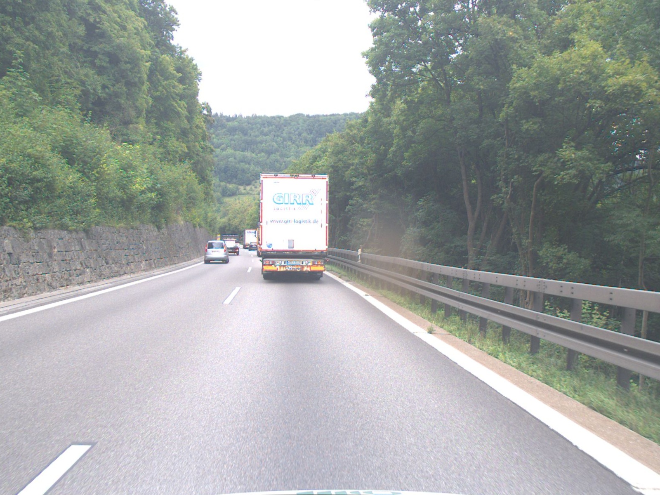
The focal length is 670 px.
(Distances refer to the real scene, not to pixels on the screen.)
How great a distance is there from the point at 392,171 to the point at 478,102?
17.3 meters

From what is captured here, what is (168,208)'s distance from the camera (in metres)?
42.8

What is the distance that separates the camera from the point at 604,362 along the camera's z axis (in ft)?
25.8

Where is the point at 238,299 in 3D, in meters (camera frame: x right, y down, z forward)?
(-2.49, 1.34, 18.07)

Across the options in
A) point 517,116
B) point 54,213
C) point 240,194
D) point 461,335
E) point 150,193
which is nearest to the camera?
point 461,335

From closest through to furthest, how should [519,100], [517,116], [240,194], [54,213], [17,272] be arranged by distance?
[17,272], [519,100], [54,213], [517,116], [240,194]

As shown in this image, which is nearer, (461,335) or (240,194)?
(461,335)

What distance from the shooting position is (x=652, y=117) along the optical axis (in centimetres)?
1539

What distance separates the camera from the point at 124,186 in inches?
1207

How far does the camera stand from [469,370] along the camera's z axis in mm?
8400

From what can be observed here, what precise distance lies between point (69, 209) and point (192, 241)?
3634 centimetres

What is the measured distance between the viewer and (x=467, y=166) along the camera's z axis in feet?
111

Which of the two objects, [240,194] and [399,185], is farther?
[399,185]

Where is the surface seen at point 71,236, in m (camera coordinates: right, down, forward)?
(-8.43, -0.33, 21.50)

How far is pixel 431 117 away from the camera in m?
31.9

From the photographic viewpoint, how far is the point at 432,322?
14.0 meters

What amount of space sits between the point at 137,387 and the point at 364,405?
240cm

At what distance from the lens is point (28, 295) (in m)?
16.7

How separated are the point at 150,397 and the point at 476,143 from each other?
70.4 feet

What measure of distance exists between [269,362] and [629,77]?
1071 cm

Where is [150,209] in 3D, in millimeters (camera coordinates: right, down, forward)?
(-9904, -1986, 36472)

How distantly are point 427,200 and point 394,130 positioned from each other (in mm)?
5055

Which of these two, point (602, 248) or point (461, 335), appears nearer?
point (461, 335)
